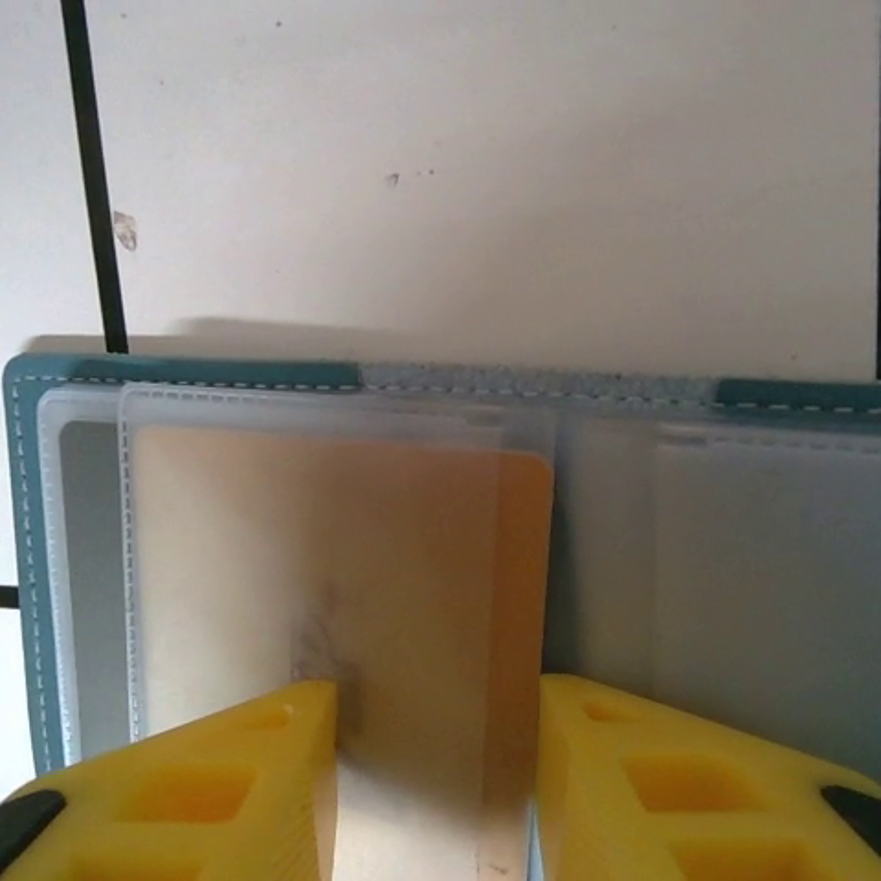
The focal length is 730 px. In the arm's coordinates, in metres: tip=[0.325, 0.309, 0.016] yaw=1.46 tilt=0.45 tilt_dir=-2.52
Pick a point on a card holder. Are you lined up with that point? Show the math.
Card holder: pixel (779, 558)
Going straight down, the gripper lands at: (437, 715)
Gap right in the picture ≈ 0.040 m
Gap up in the picture ≈ 0.024 m
Picture right, in the arm's axes = (cos(yaw), sin(yaw)) = (cos(1.46), sin(1.46)) = (0.111, 0.994)
Picture up, in the arm's axes = (-sin(yaw), cos(yaw)) = (-0.994, 0.111)
Move = gap right × picture right + gap up × picture up = 0.040 × (0.111, 0.994) + 0.024 × (-0.994, 0.111) = (-0.019, 0.042) m
Target = tip + move = (0.325, 0.309) + (-0.019, 0.042) = (0.306, 0.351) m
Distance to move = √((-0.019)² + 0.042²) = 0.046 m
Lined up (within 0.02 m)? 0.046 ≥ 0.02, so no
